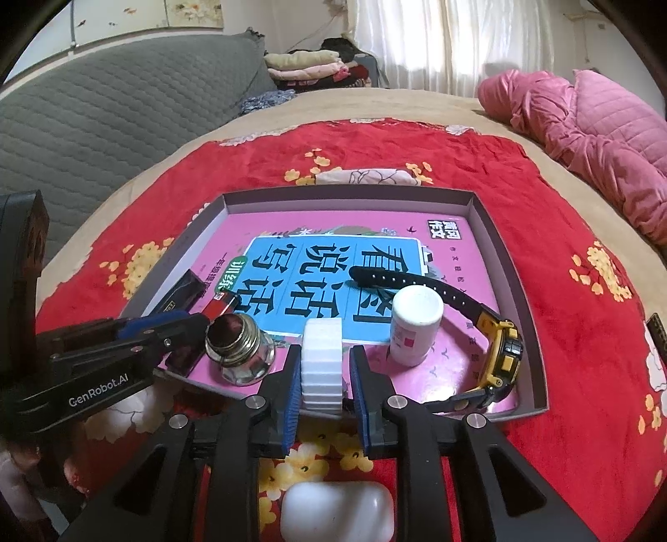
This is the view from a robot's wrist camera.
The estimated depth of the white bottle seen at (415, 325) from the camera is one hundred eighteen millimetres.
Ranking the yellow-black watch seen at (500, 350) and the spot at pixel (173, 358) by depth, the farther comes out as the spot at pixel (173, 358).
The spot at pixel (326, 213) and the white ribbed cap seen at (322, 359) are two hundred six millimetres apart.
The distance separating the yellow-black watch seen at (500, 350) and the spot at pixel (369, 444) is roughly eighty-five millimetres.
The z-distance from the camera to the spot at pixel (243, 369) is one hundred forty-four millimetres.
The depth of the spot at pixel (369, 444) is sixty-two millimetres.
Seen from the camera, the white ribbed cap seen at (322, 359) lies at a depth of one hundred four millimetres.
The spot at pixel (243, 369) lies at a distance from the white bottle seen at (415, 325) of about one hundred two millimetres.
